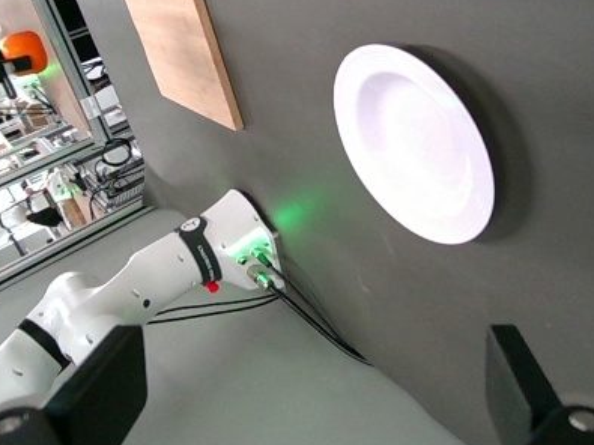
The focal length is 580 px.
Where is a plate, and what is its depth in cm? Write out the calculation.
Location: (414, 142)
Edge pixels: (352, 51), (476, 238)
Apparent span = √((476 − 352)² + (238 − 51)²) = 224 px
Actual span ≈ 21.8 cm
Distance = focal length × actual span ÷ apparent span = 580 × 21.8 ÷ 224 = 56.4 cm
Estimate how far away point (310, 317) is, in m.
1.055
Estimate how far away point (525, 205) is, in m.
0.529
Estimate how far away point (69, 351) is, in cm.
92.0
